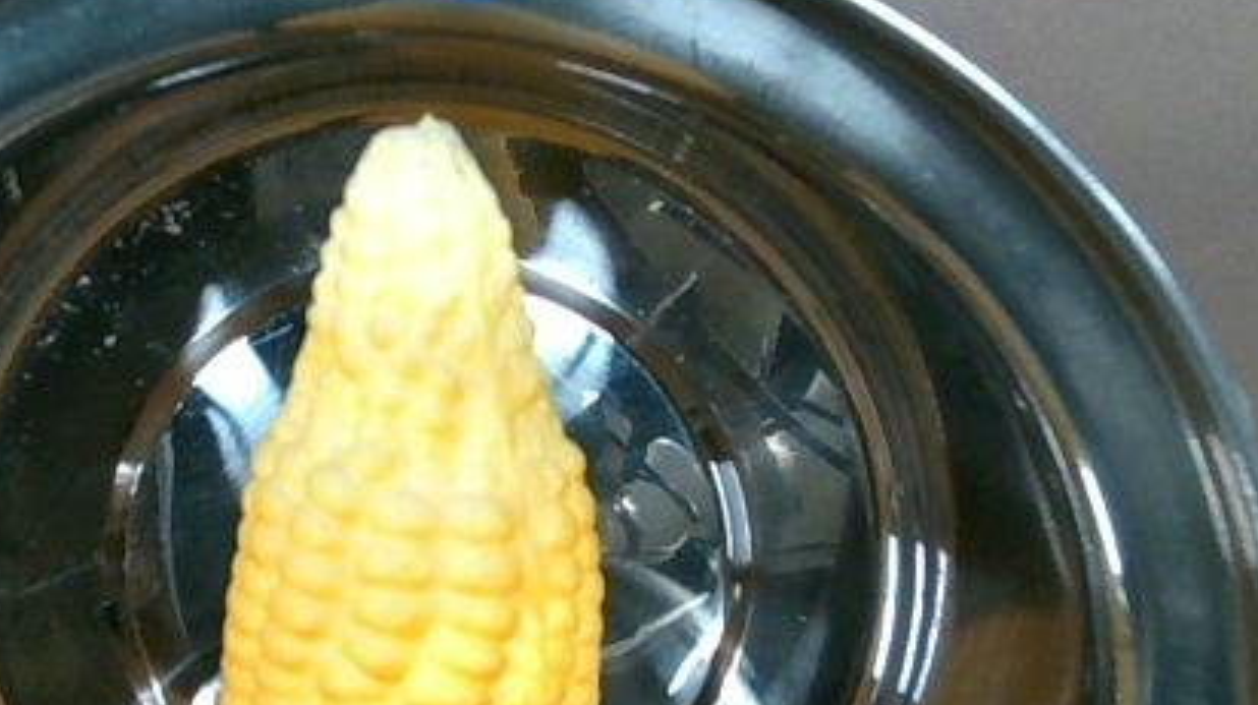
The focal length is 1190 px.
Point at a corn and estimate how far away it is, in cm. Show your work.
Position in the image: (416, 587)
Edges: (231, 594), (600, 607)
Apparent span = √((600 - 231)² + (607 - 594)²) = 369 px
Real span ≈ 3.8 cm
Depth = focal length × real span / apparent span = 1190 × 3.8 / 369 = 12.3 cm
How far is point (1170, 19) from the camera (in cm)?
26.3
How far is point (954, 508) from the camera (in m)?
0.194
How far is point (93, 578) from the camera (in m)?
0.228
